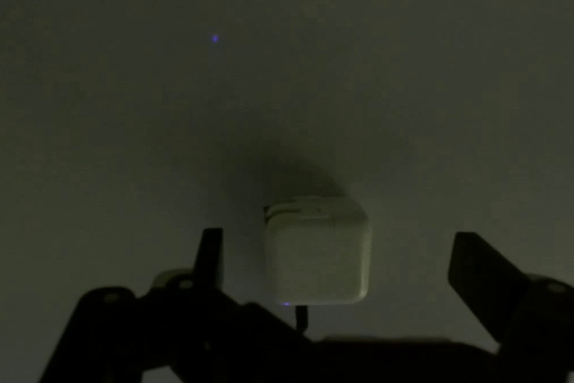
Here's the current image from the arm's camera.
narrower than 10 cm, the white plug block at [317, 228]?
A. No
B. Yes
B

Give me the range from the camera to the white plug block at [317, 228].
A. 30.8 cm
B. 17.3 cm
B

